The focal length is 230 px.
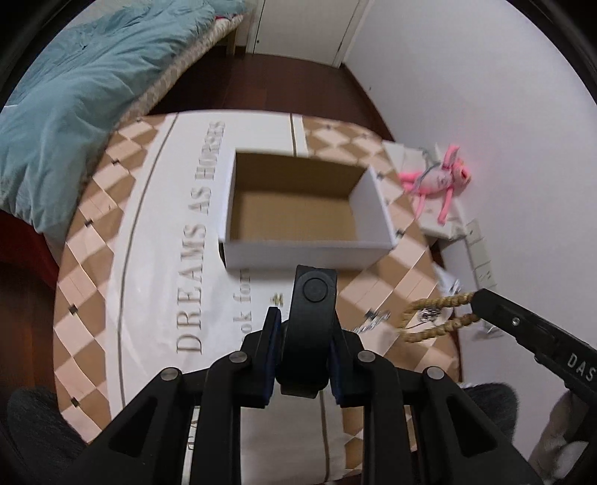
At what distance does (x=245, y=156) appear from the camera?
0.808 ft

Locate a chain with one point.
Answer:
(374,321)

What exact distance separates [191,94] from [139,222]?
1318mm

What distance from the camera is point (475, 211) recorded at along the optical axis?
0.665 meters

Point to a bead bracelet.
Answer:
(435,318)

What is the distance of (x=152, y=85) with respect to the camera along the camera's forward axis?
1.231ft

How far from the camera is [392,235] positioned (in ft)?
0.782

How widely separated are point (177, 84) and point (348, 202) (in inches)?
62.63

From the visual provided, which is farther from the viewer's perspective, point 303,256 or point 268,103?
point 268,103

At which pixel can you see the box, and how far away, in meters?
(305, 208), 0.309 meters

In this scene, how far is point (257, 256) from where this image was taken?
225 millimetres

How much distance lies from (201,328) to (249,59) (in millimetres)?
2186

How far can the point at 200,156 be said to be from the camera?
1.010 ft

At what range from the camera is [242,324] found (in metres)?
0.231

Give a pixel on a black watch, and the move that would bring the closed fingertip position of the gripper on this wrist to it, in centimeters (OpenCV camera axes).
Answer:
(312, 298), offset (0.5, -1.6, -3.7)

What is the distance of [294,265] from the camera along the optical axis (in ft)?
0.854

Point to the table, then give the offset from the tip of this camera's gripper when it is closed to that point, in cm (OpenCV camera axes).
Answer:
(156,261), offset (-16.8, -2.6, 10.0)

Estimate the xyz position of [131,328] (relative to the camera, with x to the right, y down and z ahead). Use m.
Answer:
(-0.185, 0.082, 0.192)

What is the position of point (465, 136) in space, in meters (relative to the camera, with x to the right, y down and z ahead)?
(0.667, -0.475, 0.658)

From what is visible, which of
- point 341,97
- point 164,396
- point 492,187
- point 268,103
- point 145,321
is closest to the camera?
point 164,396

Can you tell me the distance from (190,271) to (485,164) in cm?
94.6

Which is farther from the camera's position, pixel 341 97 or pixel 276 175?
pixel 341 97
